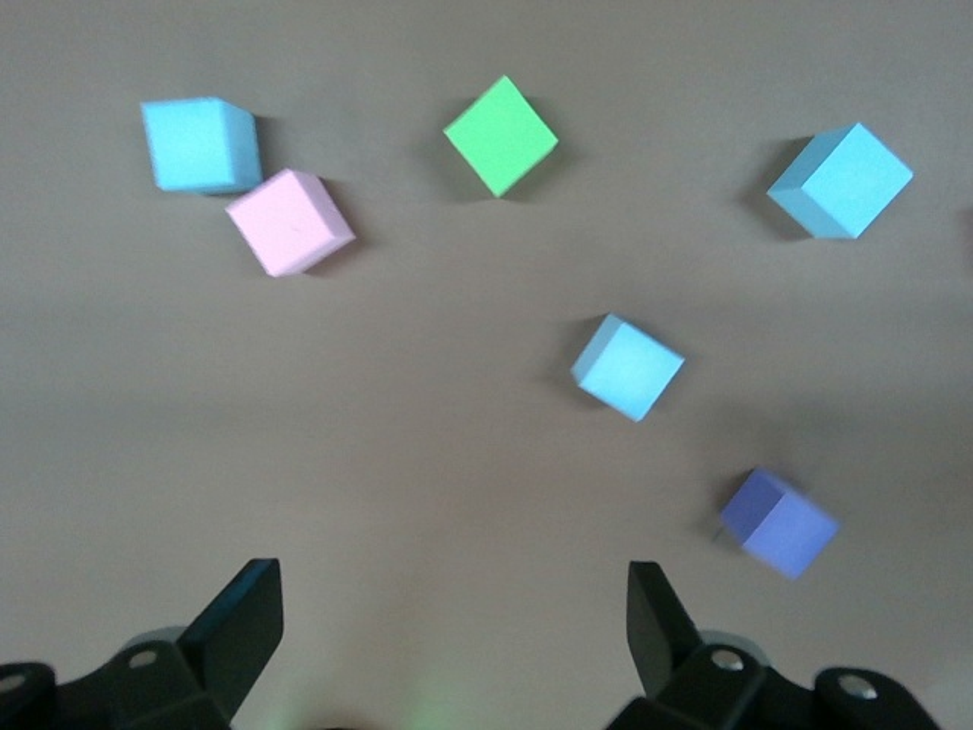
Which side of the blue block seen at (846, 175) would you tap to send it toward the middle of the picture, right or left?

Right

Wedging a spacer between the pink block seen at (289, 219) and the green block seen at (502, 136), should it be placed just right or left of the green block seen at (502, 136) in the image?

Left

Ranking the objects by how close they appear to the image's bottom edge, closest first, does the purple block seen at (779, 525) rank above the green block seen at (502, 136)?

Yes

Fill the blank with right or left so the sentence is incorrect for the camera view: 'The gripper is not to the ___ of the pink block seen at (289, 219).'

Right

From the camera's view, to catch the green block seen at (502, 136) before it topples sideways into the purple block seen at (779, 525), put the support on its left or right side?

Right

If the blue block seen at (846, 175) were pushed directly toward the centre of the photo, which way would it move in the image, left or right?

Left

